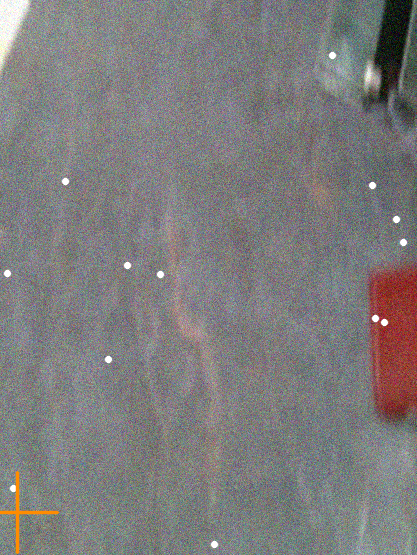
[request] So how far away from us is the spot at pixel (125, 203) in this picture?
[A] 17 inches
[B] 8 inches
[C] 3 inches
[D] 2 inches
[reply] [A] 17 inches
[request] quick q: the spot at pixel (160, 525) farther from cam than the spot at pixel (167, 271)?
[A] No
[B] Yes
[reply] [A] No
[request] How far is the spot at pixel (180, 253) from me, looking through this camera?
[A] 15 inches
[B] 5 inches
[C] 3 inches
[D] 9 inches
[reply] [A] 15 inches
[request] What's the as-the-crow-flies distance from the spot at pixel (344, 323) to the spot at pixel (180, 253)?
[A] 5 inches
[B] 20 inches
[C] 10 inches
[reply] [A] 5 inches
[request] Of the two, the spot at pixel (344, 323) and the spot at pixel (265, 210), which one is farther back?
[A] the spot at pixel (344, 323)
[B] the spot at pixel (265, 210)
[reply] [B] the spot at pixel (265, 210)
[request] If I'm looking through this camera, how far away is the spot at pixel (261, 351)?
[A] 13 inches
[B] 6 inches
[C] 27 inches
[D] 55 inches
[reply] [A] 13 inches
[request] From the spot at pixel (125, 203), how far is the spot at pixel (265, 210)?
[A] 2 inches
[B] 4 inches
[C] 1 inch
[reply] [B] 4 inches
